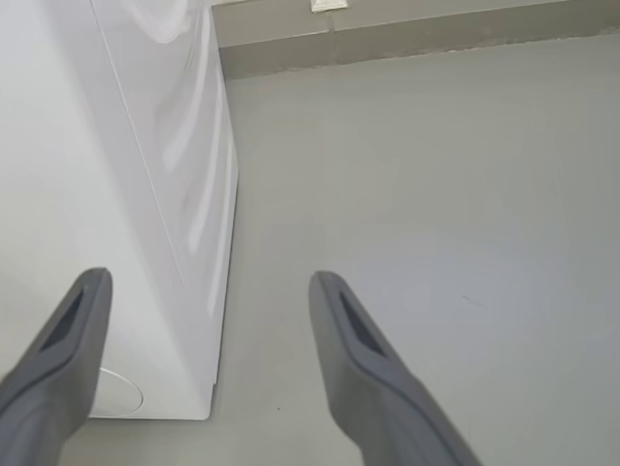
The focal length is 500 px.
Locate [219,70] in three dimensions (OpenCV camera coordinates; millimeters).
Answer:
(-112, -208, 624)

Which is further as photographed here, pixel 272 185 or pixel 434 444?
pixel 272 185

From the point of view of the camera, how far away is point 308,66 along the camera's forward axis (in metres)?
0.982

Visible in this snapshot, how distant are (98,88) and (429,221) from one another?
50.2 cm

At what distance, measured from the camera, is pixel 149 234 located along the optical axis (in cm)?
32.1

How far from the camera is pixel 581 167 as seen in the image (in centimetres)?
72.6

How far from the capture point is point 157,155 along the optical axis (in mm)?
344

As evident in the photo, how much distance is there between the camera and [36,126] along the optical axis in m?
0.237

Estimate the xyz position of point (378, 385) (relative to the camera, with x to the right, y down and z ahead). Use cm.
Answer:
(1.0, 2.3, 8.0)

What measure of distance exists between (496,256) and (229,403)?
34.3 centimetres

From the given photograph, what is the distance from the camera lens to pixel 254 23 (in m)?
0.993

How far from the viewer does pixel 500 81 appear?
894 millimetres

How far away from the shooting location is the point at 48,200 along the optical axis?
10.76 inches

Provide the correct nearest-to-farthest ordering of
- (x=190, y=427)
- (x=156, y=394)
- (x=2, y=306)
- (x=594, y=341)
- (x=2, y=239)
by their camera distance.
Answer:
(x=2, y=239) → (x=2, y=306) → (x=156, y=394) → (x=190, y=427) → (x=594, y=341)

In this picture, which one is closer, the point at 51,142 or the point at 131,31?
the point at 51,142

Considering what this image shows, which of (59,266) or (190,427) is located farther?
(190,427)

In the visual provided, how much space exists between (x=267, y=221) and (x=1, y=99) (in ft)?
1.580

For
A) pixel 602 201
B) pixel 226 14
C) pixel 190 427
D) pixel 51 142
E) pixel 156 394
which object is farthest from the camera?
pixel 226 14

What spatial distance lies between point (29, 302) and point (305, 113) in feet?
2.072

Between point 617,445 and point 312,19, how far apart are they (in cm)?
81.0

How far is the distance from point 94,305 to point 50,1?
0.587 feet

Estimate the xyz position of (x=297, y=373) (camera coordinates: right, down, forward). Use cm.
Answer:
(-1.3, 14.3, 53.0)

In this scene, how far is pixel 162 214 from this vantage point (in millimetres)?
355
